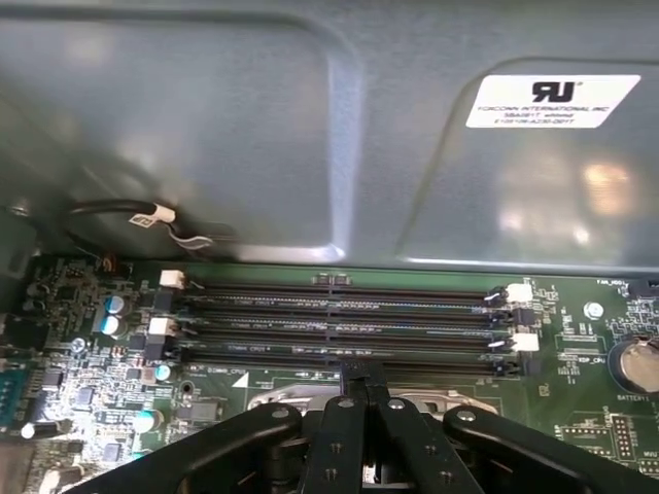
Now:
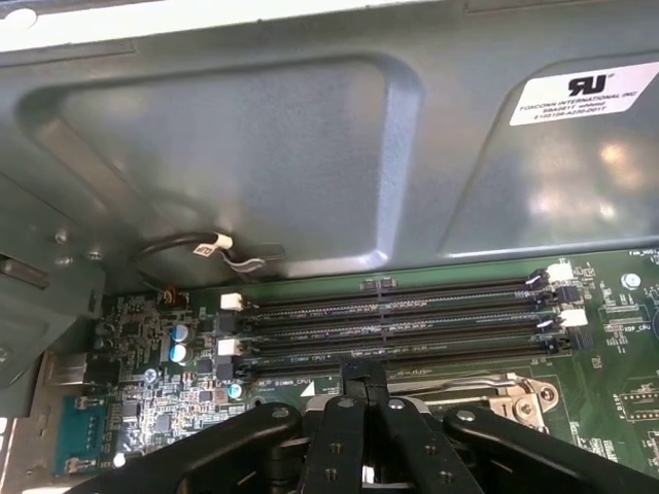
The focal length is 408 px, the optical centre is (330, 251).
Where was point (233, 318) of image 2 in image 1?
[171, 296]
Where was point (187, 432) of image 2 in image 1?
[108, 409]
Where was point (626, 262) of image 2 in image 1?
[592, 291]
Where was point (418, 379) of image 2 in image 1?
hidden
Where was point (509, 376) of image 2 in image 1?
[450, 393]
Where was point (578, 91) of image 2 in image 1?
[543, 97]
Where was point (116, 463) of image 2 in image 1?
[24, 433]
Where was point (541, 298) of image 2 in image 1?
[496, 317]
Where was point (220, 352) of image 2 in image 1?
[151, 330]
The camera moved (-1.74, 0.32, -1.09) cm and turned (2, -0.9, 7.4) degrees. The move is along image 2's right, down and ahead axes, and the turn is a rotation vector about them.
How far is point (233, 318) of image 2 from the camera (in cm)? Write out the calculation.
In image 1: (171, 296)
Lens distortion: small
With the camera's turn undone = (171, 296) rotated by (-2, 0.9, -7.4) degrees = (186, 330)
Shift in x = 186 - 233 = -47 px
Pixels from centre = 186 - 330 = -144 px
Depth = (focal length × move right - pixels from centre × move ahead) / shift = (408 × (-1.74) - (-144) × (-1.09)) / (-47) = (-709.92 - 156.96) / (-47) = -866.88 / (-47) = 18.4 cm
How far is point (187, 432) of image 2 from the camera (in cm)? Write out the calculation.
In image 1: (108, 409)
Lens distortion: small
With the camera's turn undone = (108, 409) rotated by (-2, 0.9, -7.4) degrees = (136, 451)
Shift in x = 136 - 187 = -51 px
Pixels from centre = 136 - 330 = -194 px
Depth = (focal length × move right - pixels from centre × move ahead) / shift = (408 × (-1.74) - (-194) × (-1.09)) / (-51) = (-709.92 - 211.46) / (-51) = -921.38 / (-51) = 18.1 cm
